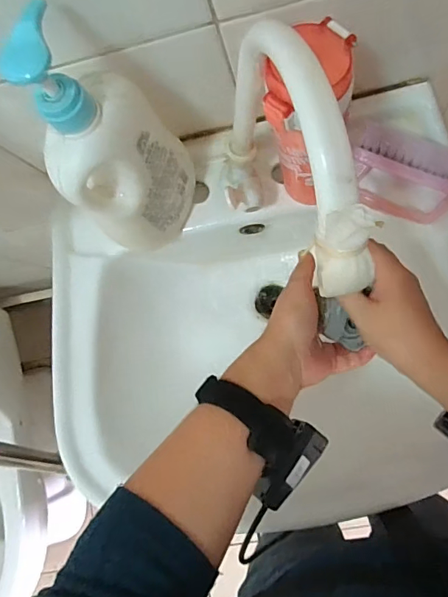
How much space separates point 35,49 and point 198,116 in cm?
22.2

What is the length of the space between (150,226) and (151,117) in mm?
109

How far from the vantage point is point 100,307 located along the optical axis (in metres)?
0.544

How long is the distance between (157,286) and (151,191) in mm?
194

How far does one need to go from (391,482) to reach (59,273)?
1.462ft

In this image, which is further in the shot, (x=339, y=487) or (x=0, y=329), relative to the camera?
(x=0, y=329)

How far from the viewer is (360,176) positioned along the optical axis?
498 millimetres

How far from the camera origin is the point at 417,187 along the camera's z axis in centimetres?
48.9

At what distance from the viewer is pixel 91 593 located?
0.241 m

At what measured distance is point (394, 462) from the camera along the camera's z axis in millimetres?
504

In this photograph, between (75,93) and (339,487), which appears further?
(339,487)

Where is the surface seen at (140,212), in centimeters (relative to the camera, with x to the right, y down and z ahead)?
(-7.6, -8.0, 43.1)

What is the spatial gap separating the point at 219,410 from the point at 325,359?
0.395 ft

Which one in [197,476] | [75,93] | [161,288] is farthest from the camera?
[161,288]

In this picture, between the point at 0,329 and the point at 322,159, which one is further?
the point at 0,329

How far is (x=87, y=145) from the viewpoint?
0.354m

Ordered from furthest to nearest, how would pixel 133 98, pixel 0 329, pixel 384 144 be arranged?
pixel 0 329
pixel 384 144
pixel 133 98

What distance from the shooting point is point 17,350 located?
1.080 meters

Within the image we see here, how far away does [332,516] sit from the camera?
505 mm

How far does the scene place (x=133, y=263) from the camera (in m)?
0.571

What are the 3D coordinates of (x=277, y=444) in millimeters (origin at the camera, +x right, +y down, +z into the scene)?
(42, 114, 358)

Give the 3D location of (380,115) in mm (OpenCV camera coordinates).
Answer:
(178, -208, 510)

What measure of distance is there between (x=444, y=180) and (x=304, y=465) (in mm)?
304
